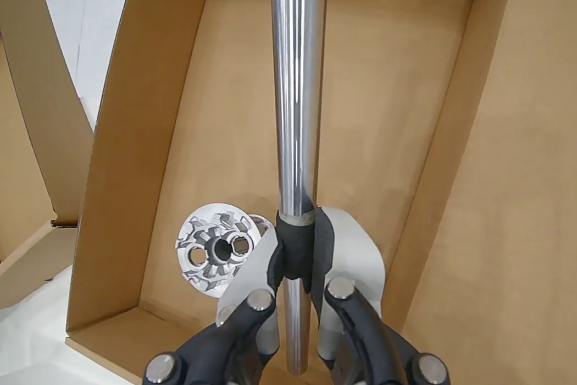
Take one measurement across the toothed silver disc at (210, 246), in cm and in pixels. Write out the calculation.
Real size: about 5.3 cm
Edges: (187, 280), (238, 208)
Size in the image = sqrt((238 - 187)^2 + (280 - 208)^2) = 88 px
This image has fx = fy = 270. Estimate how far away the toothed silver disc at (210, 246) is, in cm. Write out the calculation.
Depth = focal length * real size / size in the image = 270 * 5.3 / 88 = 16.3 cm
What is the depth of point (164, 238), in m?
0.230
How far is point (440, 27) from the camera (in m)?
0.170
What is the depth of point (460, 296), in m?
0.116
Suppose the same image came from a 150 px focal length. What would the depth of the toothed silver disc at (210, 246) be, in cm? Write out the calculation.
Depth = focal length * real size / size in the image = 150 * 5.3 / 88 = 9.0 cm
